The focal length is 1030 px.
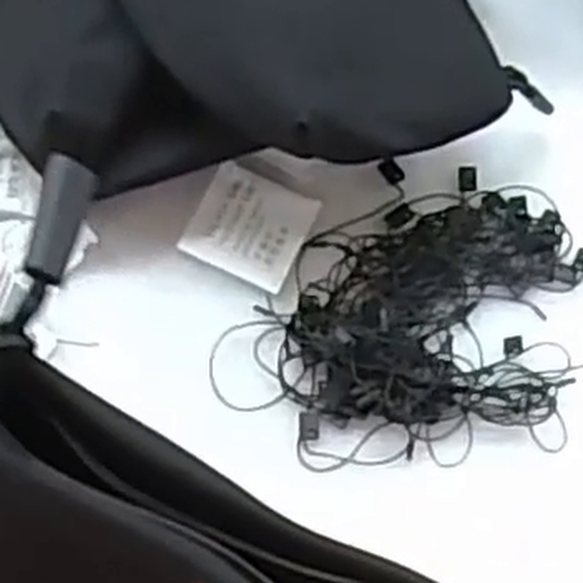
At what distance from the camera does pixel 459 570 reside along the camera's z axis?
354 millimetres

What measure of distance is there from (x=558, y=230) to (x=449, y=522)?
122 mm

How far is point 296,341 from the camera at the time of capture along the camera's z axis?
387 mm

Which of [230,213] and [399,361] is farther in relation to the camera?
[230,213]

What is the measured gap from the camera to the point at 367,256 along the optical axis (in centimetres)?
39.4

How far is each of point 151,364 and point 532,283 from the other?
5.77 inches

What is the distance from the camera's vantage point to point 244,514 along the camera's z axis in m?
0.20

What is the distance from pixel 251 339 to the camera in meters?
0.39

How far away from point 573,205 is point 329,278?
101 millimetres

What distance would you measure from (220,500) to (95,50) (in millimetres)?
226

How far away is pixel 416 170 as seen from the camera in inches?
16.17

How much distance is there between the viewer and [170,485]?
202 mm

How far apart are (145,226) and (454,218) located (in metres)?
0.12

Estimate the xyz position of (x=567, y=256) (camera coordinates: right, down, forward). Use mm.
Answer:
(106, -14, 390)

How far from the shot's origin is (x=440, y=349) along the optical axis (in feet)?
1.23

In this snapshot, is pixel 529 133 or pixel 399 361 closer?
pixel 399 361

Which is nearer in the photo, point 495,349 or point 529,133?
point 495,349

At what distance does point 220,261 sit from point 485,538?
145 mm

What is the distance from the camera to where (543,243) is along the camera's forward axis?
1.287 ft

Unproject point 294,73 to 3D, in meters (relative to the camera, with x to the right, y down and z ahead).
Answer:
(0.002, -0.070, 0.347)

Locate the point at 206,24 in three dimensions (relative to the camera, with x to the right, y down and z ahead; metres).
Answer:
(-0.028, -0.090, 0.371)
